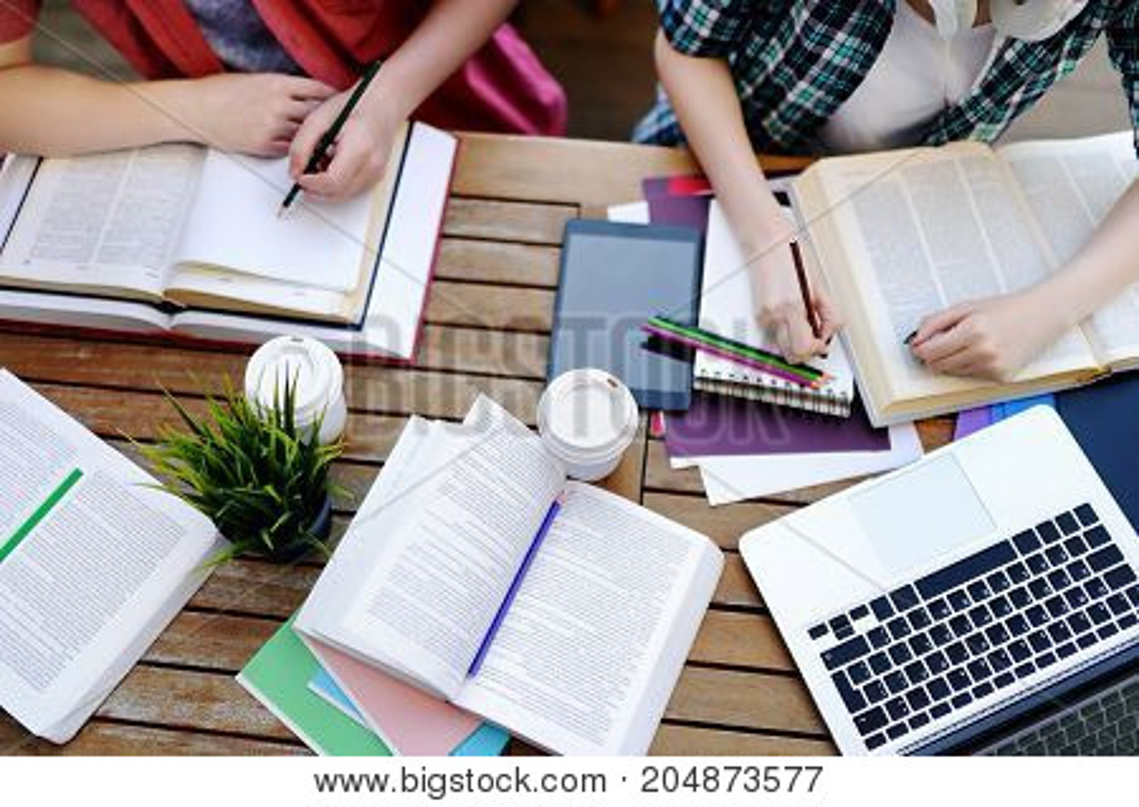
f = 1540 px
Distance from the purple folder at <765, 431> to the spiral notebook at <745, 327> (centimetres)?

Approx. 8.7 centimetres

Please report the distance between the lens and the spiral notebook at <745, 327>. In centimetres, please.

Approx. 124.2 centimetres

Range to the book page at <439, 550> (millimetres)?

Approx. 1125 millimetres

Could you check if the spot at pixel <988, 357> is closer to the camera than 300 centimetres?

Yes

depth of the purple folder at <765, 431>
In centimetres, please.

Approx. 122.0 centimetres

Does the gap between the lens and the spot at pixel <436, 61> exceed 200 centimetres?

No

